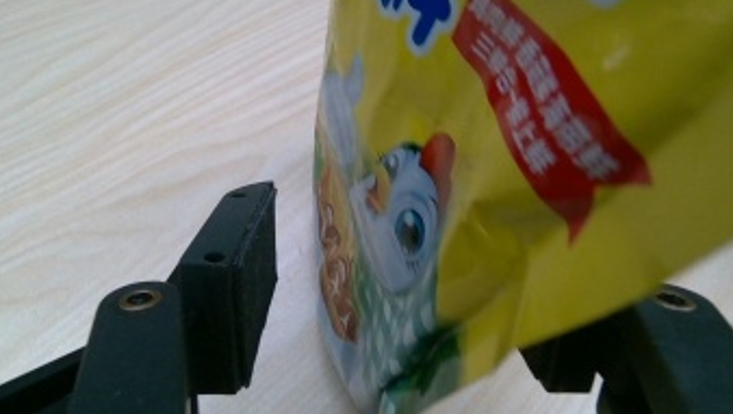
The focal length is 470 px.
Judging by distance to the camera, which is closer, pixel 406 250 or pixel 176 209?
pixel 406 250

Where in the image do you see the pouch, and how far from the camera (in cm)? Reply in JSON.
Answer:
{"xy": [543, 124], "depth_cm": 5.6}

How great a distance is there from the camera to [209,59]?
257 millimetres

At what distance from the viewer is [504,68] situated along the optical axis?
66mm

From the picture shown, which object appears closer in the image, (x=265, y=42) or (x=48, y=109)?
(x=48, y=109)

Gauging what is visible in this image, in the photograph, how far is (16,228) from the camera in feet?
0.578

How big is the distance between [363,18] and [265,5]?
228 millimetres

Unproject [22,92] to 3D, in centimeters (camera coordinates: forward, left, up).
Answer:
(22.7, 17.1, 5.7)

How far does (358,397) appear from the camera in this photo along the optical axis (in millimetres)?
121

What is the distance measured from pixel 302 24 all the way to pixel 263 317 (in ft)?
0.777

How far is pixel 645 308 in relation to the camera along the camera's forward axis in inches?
2.82

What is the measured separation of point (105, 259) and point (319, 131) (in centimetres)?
9.7

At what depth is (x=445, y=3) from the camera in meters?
0.076

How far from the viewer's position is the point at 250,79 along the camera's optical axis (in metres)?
0.249

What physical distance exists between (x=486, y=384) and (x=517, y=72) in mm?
123

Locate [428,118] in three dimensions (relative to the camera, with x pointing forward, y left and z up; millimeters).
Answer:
(85, -11, 16)

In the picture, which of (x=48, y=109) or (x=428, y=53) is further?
(x=48, y=109)

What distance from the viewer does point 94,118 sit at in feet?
0.720
